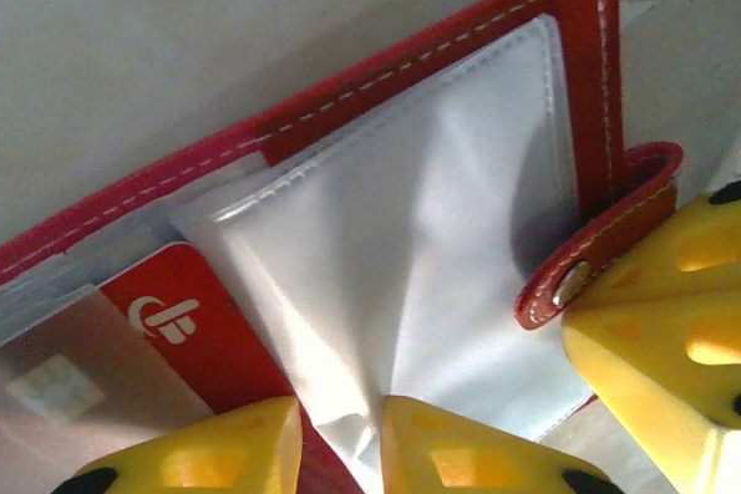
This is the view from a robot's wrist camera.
To aim at the wallet, where should the TCP go, across and up or down, in mm? Digits only. Positive means right and up.
[12, 38]

To aim at the red credit card, where should the TCP go, across and up or down, in mm? Digits only. Positive means right and up.
[-26, 31]

fingertips to the wallet, forward component along the tool axis only, in mm? Digits only.
9

What is the distance between the camera and the red credit card, in mm? Digits only.
76

